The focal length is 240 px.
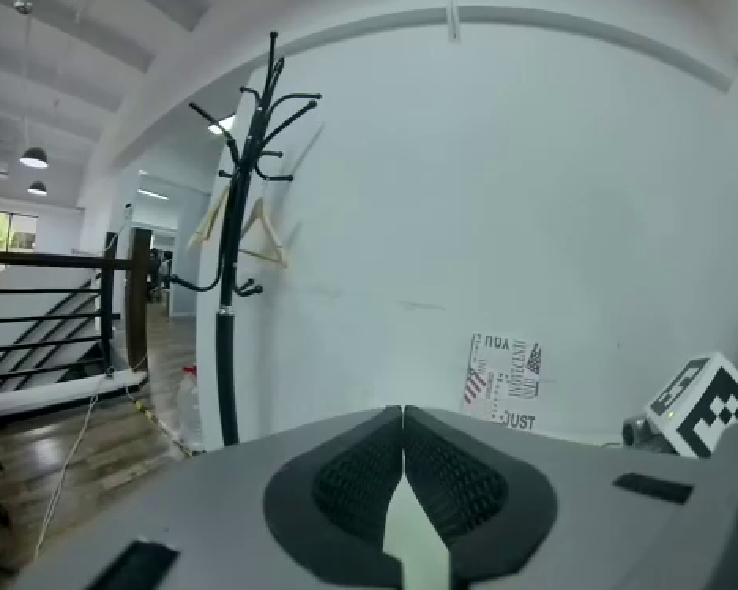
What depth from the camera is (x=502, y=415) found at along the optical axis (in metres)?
0.452

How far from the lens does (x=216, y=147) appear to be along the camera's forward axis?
3.400 meters

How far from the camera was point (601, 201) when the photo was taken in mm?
436

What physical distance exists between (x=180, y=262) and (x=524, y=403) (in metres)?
5.165

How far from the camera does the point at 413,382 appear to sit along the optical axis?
636mm

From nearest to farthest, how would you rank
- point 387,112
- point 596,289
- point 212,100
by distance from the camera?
1. point 596,289
2. point 387,112
3. point 212,100

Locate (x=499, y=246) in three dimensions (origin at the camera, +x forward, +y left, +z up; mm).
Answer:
(551, -334, 125)

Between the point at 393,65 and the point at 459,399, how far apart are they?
3.741 ft

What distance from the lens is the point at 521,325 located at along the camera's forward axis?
1.738 feet

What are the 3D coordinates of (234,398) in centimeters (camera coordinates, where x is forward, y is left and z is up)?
(63.9, 40.1, -30.2)

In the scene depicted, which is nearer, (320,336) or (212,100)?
(320,336)

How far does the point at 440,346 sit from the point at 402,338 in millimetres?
106

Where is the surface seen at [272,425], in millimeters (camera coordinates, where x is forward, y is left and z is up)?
(840, 381, -498)

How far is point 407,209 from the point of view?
0.644 m

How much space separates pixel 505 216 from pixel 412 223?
254 mm

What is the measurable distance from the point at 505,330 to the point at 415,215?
0.396 metres

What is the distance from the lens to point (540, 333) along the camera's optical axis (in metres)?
0.510

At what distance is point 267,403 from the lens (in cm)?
84.4

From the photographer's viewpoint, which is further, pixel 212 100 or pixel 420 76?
pixel 212 100

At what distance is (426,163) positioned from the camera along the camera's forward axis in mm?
621

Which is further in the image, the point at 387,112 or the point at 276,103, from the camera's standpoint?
the point at 387,112

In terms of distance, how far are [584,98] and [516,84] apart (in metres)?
0.226

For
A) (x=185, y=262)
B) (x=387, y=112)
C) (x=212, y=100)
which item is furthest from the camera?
(x=185, y=262)
